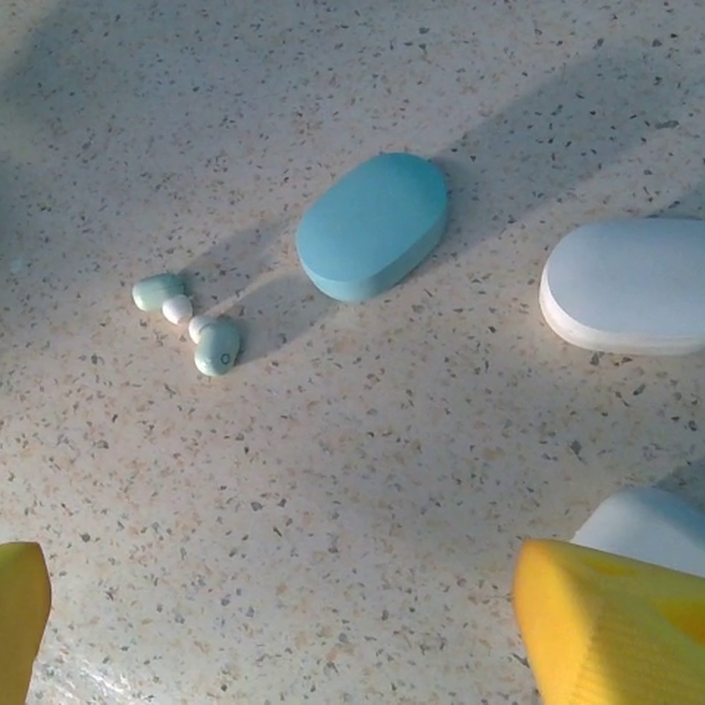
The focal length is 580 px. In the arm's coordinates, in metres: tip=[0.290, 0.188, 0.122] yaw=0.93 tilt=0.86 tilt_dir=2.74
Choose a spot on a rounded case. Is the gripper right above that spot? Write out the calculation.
Rounded case: at (372, 225)
Where the gripper would land: (363, 574)
Gap right in the image ~ 0.013 m
Gap up in the image ~ 0.117 m
Image right, in the arm's axes = (cos(yaw), sin(yaw)) = (cos(0.93), sin(0.93)) = (0.598, 0.802)
Image up, in the arm's axes = (-sin(yaw), cos(yaw)) = (-0.802, 0.598)
Move = gap right * image right + gap up * image up = 0.013 * (0.598, 0.802) + 0.117 * (-0.802, 0.598) = (-0.086, 0.080) m
Target = tip + move = (0.290, 0.188) + (-0.086, 0.080) = (0.204, 0.268) m
Distance to move = sqrt((-0.086)**2 + 0.080**2) = 0.117 m
Lined up (within 0.02 m)? 0.117 >= 0.02, so no
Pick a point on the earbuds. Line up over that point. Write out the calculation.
Earbuds: at (188, 316)
Where the gripper would land: (363, 574)
Gap right in the image ~ -0.065 m
Gap up in the image ~ 0.101 m
Image right, in the arm's axes = (cos(yaw), sin(yaw)) = (cos(0.93), sin(0.93)) = (0.598, 0.802)
Image up, in the arm's axes = (-sin(yaw), cos(yaw)) = (-0.802, 0.598)
Move = gap right * image right + gap up * image up = -0.065 * (0.598, 0.802) + 0.101 * (-0.802, 0.598) = (-0.120, 0.008) m
Target = tip + move = (0.290, 0.188) + (-0.120, 0.008) = (0.170, 0.196) m
Distance to move = sqrt((-0.120)**2 + 0.008**2) = 0.120 m
Lined up to begin with (within 0.02 m)? 0.120 >= 0.02, so no
